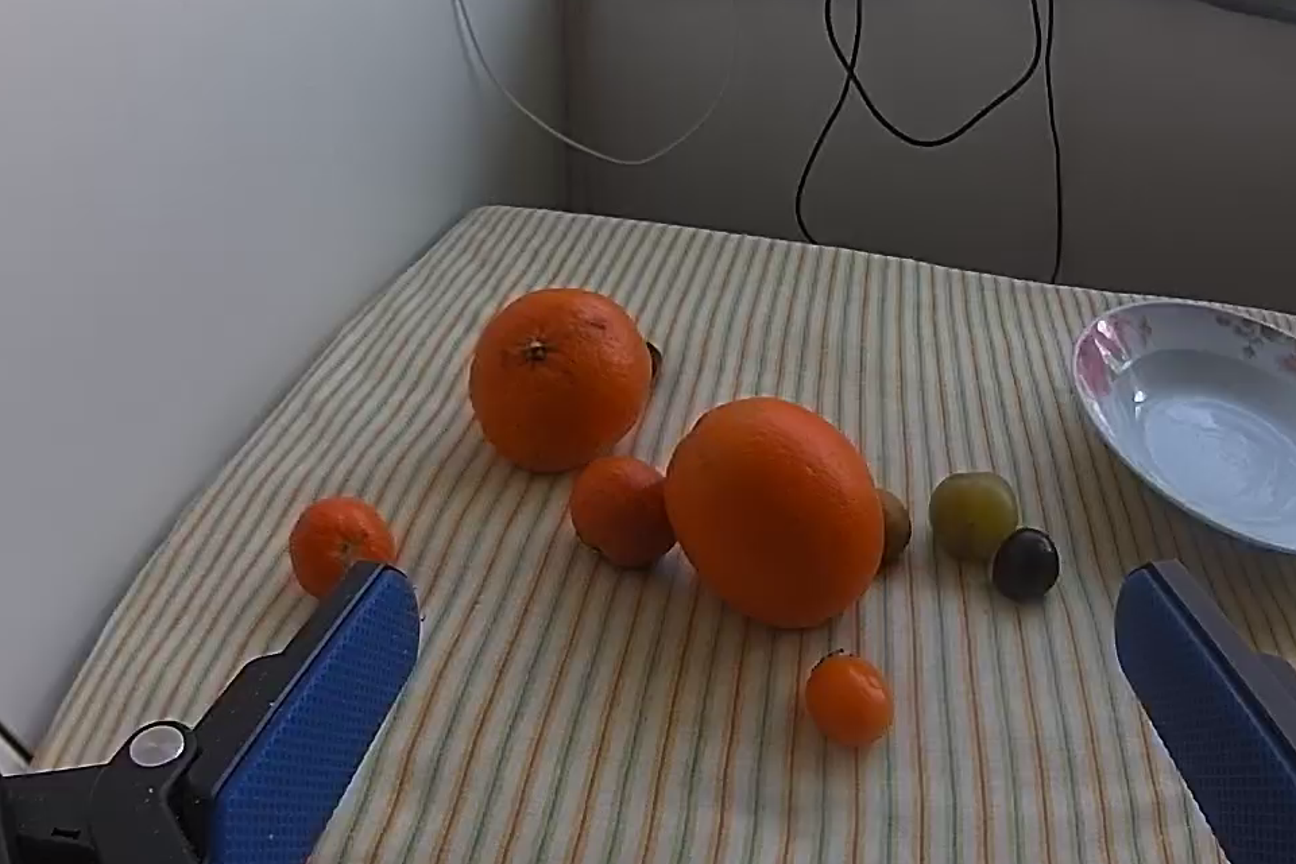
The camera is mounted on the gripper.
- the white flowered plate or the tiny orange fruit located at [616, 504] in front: tiny orange fruit
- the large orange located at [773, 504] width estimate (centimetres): 7.3
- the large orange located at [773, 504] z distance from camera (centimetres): 23.5
